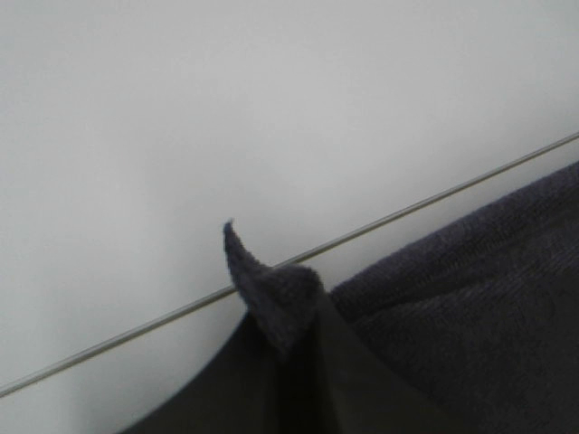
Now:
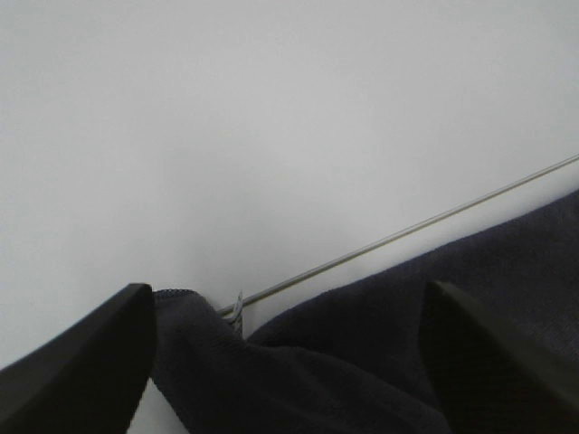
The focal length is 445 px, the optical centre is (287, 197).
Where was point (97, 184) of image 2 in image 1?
[65, 163]
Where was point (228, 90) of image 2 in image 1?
[212, 64]
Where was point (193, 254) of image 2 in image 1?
[170, 238]
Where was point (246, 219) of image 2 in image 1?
[230, 200]
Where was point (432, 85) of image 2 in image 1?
[433, 60]
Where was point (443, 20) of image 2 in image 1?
out of view
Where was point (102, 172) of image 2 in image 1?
[72, 149]
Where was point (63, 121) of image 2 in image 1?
[31, 95]
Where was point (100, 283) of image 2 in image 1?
[65, 270]
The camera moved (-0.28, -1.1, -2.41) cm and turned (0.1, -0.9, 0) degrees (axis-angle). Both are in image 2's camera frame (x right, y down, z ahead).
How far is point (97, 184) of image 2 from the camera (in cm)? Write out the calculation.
In image 1: (65, 163)
Lens distortion: small
Without the rotation = (65, 163) rotated by (-0.1, 0.9, 0) degrees = (74, 164)
Shift in x = 74 − 97 = -23 px
Pixels from centre = 74 − 287 = -213 px
Depth = (focal length × move right − pixels from centre × move ahead) / shift = (445 × (-0.28) − (-213) × (-2.41)) / (-23) = (-124.6 − 513.33) / (-23) = -637.93 / (-23) = 27.7 cm
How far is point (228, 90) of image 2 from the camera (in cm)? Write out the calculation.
In image 1: (212, 64)
Lens distortion: small
Without the rotation = (212, 64) rotated by (-0.1, 0.9, 0) degrees = (219, 65)
Shift in y = 65 − 90 = -25 px
Pixels from centre = 65 − 197 = -132 px
Depth = (focal length × move down − pixels from centre × move ahead) / shift = (445 × (-1.1) − (-132) × (-2.41)) / (-25) = (-489.5 − 318.12) / (-25) = -807.62 / (-25) = 32.3 cm
